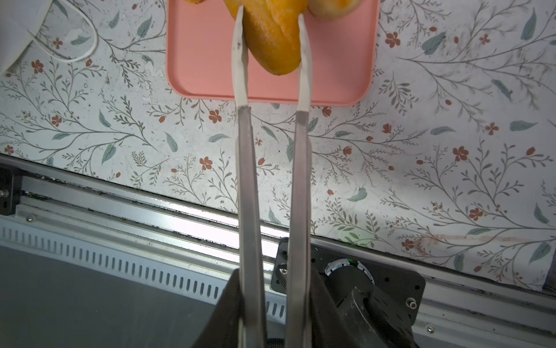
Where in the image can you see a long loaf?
(272,36)

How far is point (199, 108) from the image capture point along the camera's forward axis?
273 millimetres

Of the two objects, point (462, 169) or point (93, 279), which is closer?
point (462, 169)

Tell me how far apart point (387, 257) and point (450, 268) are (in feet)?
0.290

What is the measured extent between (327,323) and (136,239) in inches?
12.83

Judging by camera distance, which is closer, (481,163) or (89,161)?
(481,163)

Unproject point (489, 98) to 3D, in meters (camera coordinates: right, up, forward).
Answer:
(0.269, 0.084, 0.244)

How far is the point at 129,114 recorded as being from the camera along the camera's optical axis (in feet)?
0.924

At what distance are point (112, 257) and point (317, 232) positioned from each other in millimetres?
314

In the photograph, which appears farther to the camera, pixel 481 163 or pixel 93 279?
pixel 93 279

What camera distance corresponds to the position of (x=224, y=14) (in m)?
0.259

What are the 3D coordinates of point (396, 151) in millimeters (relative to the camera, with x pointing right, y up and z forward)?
(158, 22, 257)

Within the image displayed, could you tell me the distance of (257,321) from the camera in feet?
0.230

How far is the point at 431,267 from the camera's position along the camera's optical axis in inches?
10.43

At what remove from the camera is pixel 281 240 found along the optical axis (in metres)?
0.273

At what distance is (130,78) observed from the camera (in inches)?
10.94

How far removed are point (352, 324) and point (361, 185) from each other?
0.157 m

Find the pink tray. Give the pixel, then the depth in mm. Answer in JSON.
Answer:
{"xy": [204, 60], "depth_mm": 265}

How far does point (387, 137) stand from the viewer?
257 millimetres
